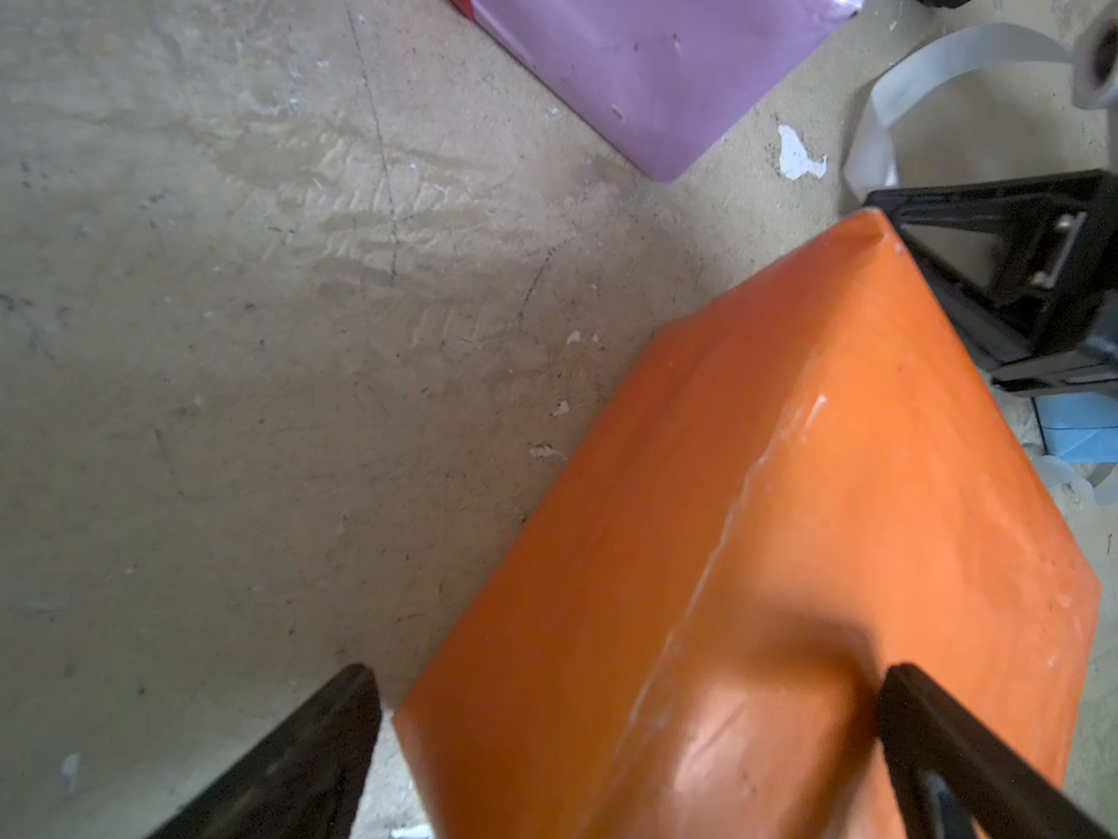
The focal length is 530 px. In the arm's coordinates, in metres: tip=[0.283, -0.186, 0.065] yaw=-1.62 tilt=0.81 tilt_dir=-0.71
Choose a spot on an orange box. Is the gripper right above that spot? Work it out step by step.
Orange box: at (799, 523)
Going straight down, the gripper lands at: (636, 697)
Gap right in the image ~ 0.016 m
Gap up in the image ~ 0.030 m
Image right, in the arm's axes = (cos(yaw), sin(yaw)) = (cos(-1.62), sin(-1.62)) = (-0.049, -0.999)
Image up, in the arm's axes = (-sin(yaw), cos(yaw)) = (0.999, -0.049)
Move = gap right * image right + gap up * image up = 0.016 * (-0.049, -0.999) + 0.030 * (0.999, -0.049) = (0.029, -0.017) m
Goal = tip + move = (0.283, -0.186) + (0.029, -0.017) = (0.312, -0.203) m
Length of the move = sqrt(0.029**2 + (-0.017)**2) = 0.034 m
Lined up (within 0.02 m)? 0.034 >= 0.02, so no
